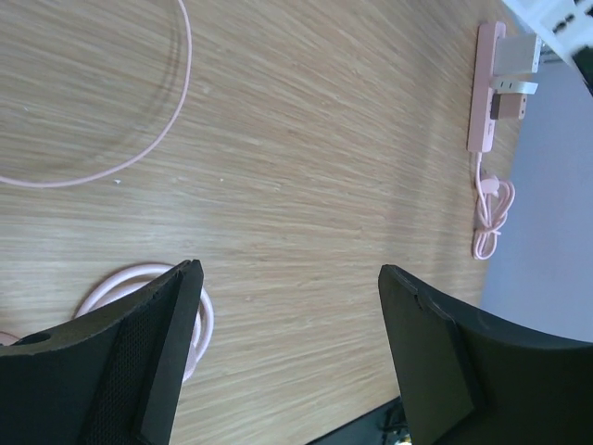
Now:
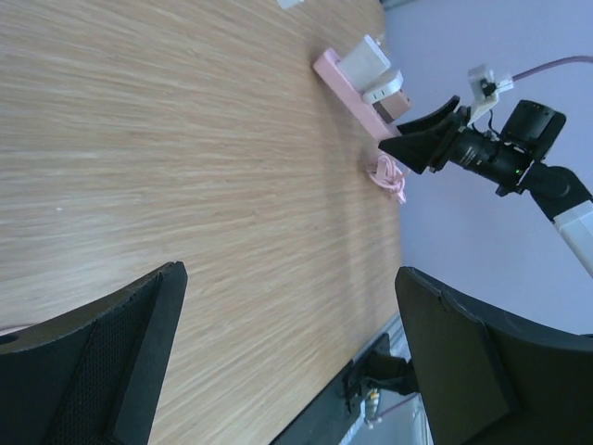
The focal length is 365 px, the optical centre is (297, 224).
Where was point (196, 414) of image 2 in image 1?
[262, 390]
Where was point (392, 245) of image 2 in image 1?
[471, 298]
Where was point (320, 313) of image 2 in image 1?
[386, 340]
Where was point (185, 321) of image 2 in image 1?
[279, 305]
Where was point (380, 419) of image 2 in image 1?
out of view
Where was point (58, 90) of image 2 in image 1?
[250, 84]
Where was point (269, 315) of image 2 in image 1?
[344, 325]
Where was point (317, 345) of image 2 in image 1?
[375, 369]
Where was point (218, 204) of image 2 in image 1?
[335, 211]
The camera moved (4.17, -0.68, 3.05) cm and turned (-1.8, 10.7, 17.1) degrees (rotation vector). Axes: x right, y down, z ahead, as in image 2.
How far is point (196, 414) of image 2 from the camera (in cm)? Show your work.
Match in image 1: (262, 390)
Lens distortion: small
Without the rotation = (262, 390) rotated by (1.8, -10.7, -17.1) degrees = (243, 393)
Shift in x = 243 − 196 = 47 px
Pixels from centre = 243 − 297 = -54 px
Depth = (focal length × move right − pixels from centre × move ahead) ÷ shift = (365 × 4.17 − (-54) × 3.05) ÷ 47 = (1522.05 − (-164.7)) ÷ 47 = 1686.75 ÷ 47 = 35.9 cm
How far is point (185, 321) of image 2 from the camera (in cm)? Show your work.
Match in image 1: (279, 305)
Lens distortion: small
Without the rotation = (279, 305) rotated by (1.8, -10.7, -17.1) degrees = (234, 307)
Shift in x = 234 − 185 = 49 px
Pixels from centre = 234 − 297 = -63 px
Depth = (focal length × move right − pixels from centre × move ahead) ÷ shift = (365 × 4.17 − (-63) × 3.05) ÷ 49 = (1522.05 − (-192.15)) ÷ 49 = 1714.2 ÷ 49 = 35.0 cm
